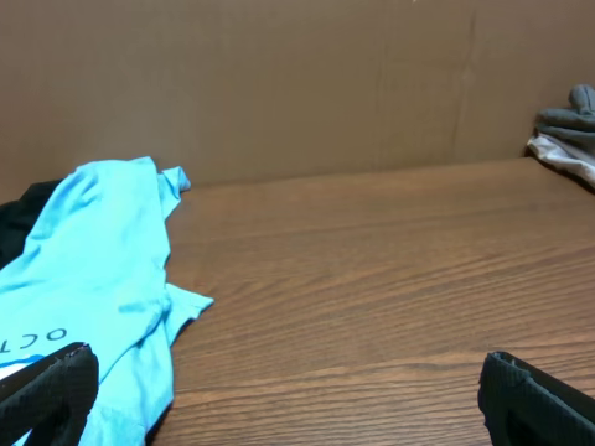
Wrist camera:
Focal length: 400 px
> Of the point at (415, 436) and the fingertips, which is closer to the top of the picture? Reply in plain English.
The fingertips are closer to the top edge than the point at (415, 436).
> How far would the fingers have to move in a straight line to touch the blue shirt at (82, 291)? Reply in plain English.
The fingertips are 33.8 cm from the blue shirt.
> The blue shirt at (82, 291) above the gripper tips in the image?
Yes.
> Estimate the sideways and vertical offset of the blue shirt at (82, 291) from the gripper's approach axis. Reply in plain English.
Move 19.4 cm left and 14.7 cm down.
